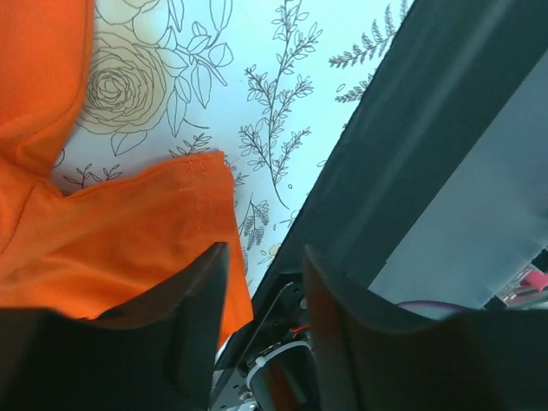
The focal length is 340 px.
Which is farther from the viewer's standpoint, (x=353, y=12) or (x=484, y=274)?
(x=484, y=274)

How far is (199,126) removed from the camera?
144 millimetres

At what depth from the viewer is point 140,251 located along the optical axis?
159 millimetres

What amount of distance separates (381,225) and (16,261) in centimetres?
22.8

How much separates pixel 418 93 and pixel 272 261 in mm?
135

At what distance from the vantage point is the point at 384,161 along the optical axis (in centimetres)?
21.6

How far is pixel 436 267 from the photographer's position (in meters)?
0.375

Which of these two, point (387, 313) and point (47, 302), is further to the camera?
point (47, 302)

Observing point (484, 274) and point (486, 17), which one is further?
point (484, 274)

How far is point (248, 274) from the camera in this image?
228 millimetres

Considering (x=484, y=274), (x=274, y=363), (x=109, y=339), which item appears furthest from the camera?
(x=484, y=274)

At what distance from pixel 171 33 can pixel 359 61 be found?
0.087 m

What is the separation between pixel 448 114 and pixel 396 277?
182 millimetres

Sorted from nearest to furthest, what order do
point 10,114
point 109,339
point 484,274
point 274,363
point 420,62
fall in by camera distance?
point 109,339 → point 10,114 → point 420,62 → point 274,363 → point 484,274

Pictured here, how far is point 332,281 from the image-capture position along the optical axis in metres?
0.098

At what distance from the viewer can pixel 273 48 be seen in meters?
0.137

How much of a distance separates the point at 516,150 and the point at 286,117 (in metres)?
0.232

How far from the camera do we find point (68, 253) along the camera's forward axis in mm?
142

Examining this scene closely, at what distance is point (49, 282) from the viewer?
14.4 centimetres

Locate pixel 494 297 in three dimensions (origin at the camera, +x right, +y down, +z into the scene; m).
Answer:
(0.385, 0.161, 0.595)

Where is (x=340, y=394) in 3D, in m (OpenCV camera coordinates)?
(0.014, 0.040, 0.071)

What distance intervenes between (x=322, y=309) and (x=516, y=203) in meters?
0.365

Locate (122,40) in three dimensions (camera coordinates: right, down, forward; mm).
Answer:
(-51, -55, 112)
